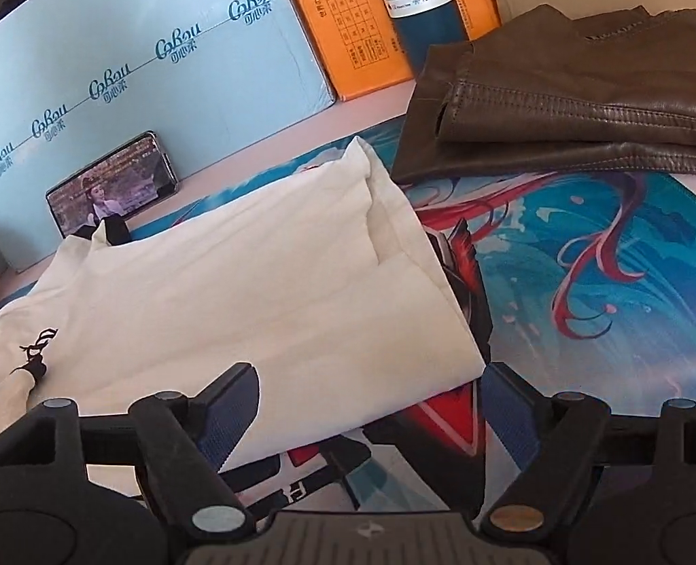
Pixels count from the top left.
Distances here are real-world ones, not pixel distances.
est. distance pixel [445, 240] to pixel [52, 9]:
48 cm.
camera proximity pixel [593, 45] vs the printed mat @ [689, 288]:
The printed mat @ [689, 288].
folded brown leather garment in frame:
True.
